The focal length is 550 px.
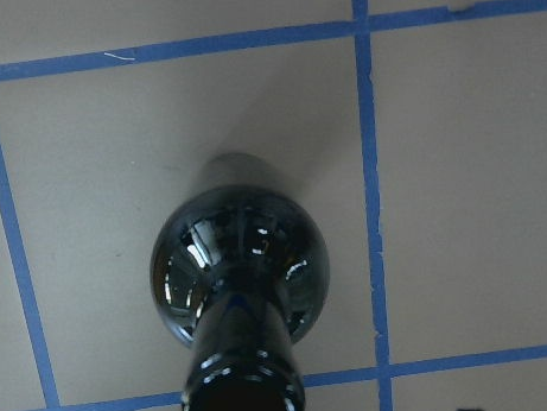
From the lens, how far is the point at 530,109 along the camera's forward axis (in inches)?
14.42

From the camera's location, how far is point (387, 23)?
1.149 ft

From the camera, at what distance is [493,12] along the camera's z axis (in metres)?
0.353

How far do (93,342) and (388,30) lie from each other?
0.287 m

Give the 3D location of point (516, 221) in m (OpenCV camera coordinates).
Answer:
(0.165, 0.011, 0.381)

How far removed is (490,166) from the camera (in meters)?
0.372

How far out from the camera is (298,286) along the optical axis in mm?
201

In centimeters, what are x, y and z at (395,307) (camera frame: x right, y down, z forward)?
(8.6, 7.1, 38.8)

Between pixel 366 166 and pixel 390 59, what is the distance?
0.225 feet

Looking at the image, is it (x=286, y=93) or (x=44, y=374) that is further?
(x=44, y=374)

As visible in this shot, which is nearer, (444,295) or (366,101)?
(366,101)

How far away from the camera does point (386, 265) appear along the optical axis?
0.381 metres

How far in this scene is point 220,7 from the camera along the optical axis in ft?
1.123

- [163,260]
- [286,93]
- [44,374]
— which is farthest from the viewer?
[44,374]

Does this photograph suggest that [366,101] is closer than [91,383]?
Yes

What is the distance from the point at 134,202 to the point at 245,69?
112mm

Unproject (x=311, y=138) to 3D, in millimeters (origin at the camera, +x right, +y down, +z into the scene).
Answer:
(24, -43, 361)

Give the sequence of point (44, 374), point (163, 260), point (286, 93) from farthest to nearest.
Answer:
point (44, 374) > point (286, 93) > point (163, 260)

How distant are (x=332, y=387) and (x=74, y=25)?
0.985 feet

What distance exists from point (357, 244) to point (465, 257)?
0.248ft

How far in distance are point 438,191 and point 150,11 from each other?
218 mm

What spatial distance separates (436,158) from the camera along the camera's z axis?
0.369 m

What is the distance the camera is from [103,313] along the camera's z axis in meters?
0.377
